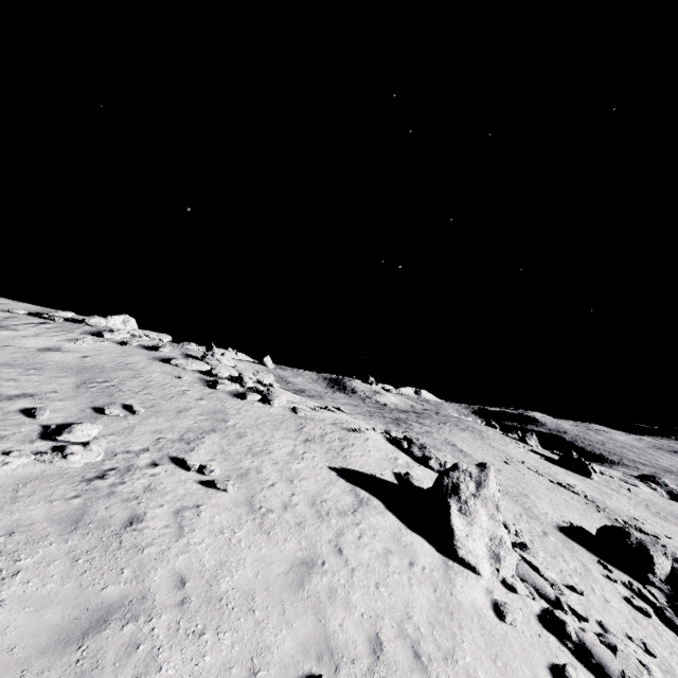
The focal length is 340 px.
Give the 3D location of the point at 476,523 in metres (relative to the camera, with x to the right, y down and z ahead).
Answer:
(4.99, 6.72, 12.32)

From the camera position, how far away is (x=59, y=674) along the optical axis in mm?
4762

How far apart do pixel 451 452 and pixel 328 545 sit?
71.4ft

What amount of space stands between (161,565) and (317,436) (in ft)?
31.5

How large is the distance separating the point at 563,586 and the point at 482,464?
17.7ft

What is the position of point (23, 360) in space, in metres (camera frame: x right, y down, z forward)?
(-12.75, 0.88, 13.72)

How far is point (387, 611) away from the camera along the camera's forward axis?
7957 mm

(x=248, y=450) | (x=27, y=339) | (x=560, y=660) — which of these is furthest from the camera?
(x=27, y=339)

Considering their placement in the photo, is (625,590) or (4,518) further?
(625,590)

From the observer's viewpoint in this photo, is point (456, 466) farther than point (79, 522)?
Yes

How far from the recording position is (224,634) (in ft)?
20.0

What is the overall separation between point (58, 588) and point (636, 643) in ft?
56.5

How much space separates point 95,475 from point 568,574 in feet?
59.7

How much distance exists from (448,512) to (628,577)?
13.9 metres

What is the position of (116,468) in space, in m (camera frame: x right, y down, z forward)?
(-6.19, 3.60, 9.41)

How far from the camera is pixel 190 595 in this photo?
258 inches

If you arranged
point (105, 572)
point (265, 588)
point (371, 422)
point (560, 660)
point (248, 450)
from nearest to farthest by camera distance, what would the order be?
point (105, 572) → point (265, 588) → point (560, 660) → point (248, 450) → point (371, 422)

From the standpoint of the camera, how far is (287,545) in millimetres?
8789

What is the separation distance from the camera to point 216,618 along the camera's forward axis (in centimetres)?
631

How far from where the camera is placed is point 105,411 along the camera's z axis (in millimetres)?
11844

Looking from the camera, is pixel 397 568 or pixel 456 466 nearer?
pixel 397 568

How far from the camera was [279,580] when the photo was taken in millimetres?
7660

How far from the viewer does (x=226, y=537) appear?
8.32 metres
